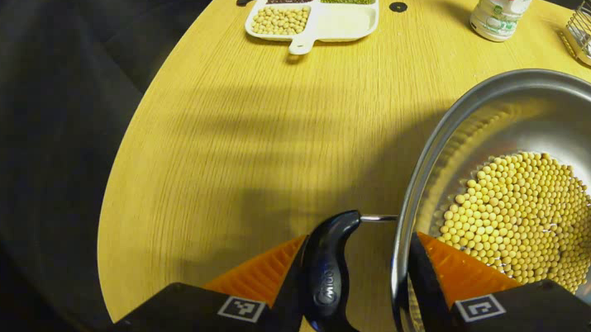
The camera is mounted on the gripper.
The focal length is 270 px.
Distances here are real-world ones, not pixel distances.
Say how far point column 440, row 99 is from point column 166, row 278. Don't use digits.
Thirty-one centimetres

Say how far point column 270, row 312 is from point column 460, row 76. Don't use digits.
Twenty-eight centimetres

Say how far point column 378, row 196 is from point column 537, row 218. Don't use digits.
Fourteen centimetres

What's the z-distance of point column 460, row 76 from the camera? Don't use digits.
Twenty-two centimetres

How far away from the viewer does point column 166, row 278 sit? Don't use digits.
Nineteen centimetres

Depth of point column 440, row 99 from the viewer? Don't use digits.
Twenty-two centimetres

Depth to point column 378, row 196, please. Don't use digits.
Nineteen centimetres

